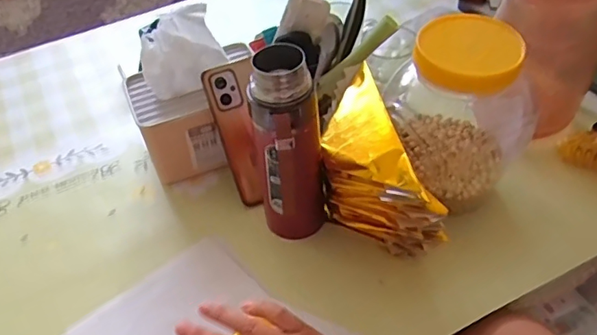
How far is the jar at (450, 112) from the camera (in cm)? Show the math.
Edge pixels: (459, 13), (459, 213)
Real size ≈ 20.8 cm
Size in pixels = 213 − 13 = 200 px
Focal length ≈ 520 px
Depth = focal length × real size / size in pixels = 520 × 20.8 / 200 = 54.1 cm
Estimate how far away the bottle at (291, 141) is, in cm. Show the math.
Edge pixels: (276, 43), (300, 239)
Real size ≈ 19.9 cm
Size in pixels = √((300 − 276)² + (239 − 43)²) = 197 px
Depth = focal length × real size / size in pixels = 520 × 19.9 / 197 = 52.5 cm
